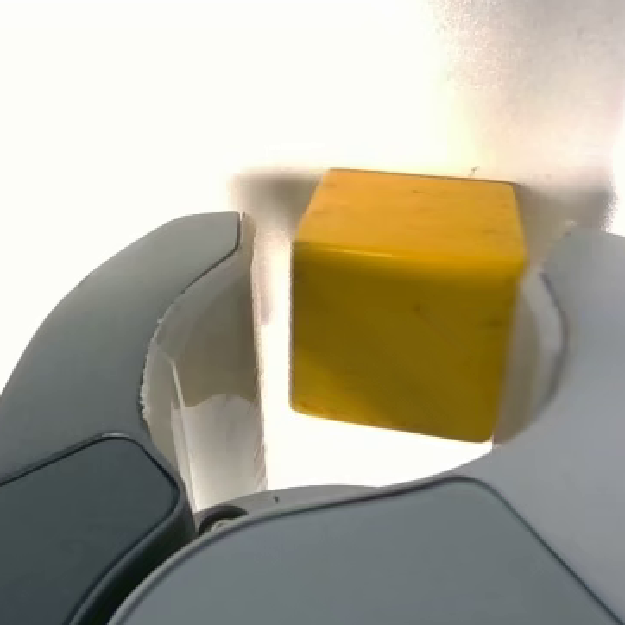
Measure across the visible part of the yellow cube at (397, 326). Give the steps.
True size ≈ 5.1 cm
Endpoints: (382, 427), (421, 176)
Apparent size = √((421 - 382)² + (427 - 176)²) = 254 px
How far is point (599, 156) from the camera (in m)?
0.131
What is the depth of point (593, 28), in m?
0.120
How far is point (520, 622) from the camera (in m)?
0.051
